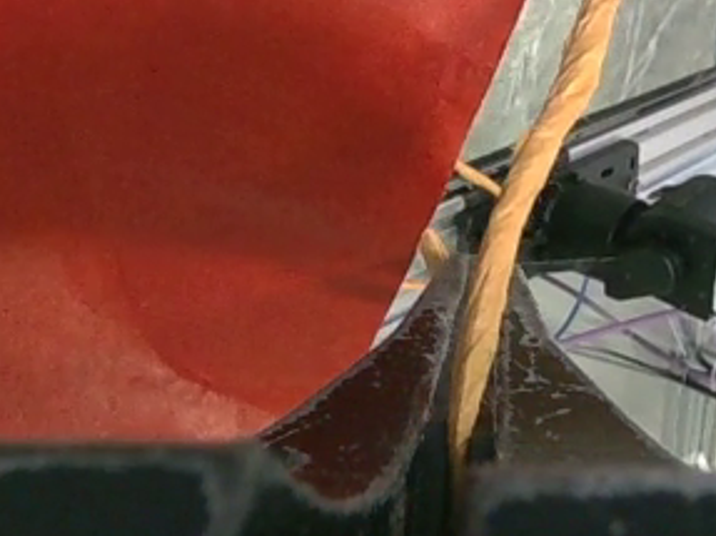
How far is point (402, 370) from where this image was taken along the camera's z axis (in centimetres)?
10.1

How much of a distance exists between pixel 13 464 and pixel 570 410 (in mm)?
59

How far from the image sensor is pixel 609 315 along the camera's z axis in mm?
810

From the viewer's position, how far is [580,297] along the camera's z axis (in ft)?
2.518

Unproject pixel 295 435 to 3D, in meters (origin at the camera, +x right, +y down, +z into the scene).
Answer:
(-0.005, 0.014, 0.087)

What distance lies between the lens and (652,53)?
0.720m

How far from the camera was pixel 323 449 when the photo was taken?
0.082 meters

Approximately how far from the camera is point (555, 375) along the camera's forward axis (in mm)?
98

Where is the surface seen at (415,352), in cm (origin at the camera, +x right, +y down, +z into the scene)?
(0.6, 0.9, 10.5)

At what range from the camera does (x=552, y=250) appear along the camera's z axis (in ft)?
2.138

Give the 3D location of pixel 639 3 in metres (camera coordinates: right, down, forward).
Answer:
(0.207, -0.195, 0.686)

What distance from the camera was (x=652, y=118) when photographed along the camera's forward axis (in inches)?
29.29

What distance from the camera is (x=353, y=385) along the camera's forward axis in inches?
3.86

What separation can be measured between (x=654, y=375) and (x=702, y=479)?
93.5 cm
